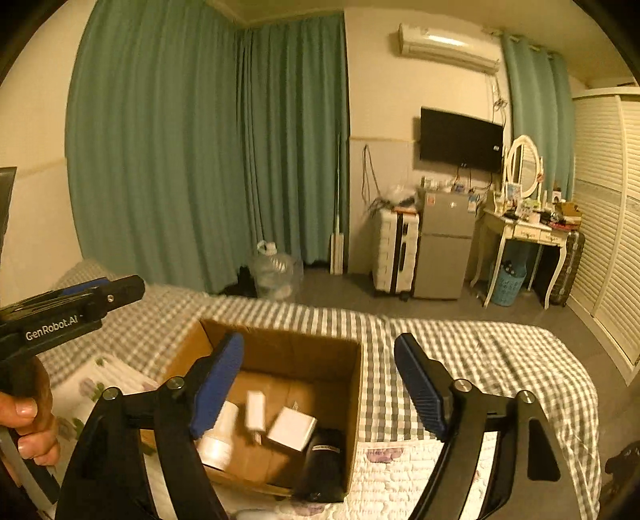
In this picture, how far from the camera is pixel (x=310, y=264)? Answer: 233.0 centimeters
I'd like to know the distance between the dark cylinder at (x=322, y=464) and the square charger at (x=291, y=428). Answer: 8.2 centimeters
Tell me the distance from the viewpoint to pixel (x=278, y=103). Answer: 174.0 centimeters
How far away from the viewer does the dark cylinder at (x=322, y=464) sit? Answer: 18.1 centimeters
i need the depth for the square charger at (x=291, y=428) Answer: 25.4 centimeters
